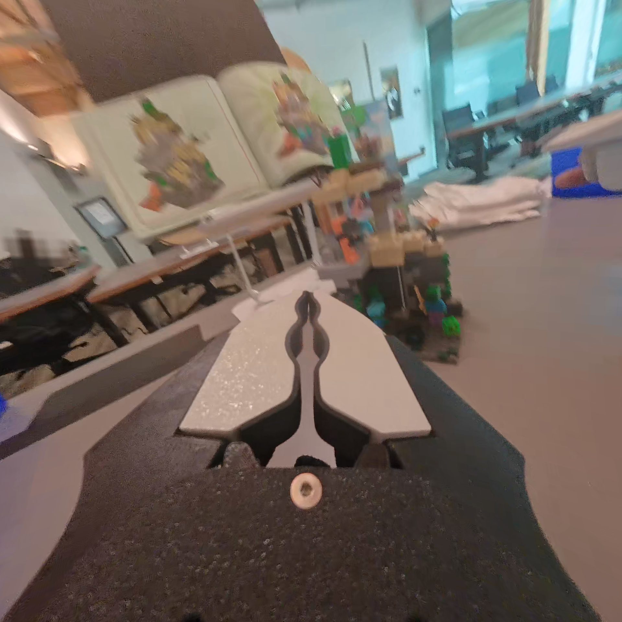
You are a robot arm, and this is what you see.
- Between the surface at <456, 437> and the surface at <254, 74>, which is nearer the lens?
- The surface at <456, 437>
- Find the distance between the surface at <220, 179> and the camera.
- 363 millimetres
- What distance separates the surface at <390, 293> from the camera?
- 306 millimetres
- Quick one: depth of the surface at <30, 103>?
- 4131 millimetres
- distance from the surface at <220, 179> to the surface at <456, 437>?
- 402 millimetres
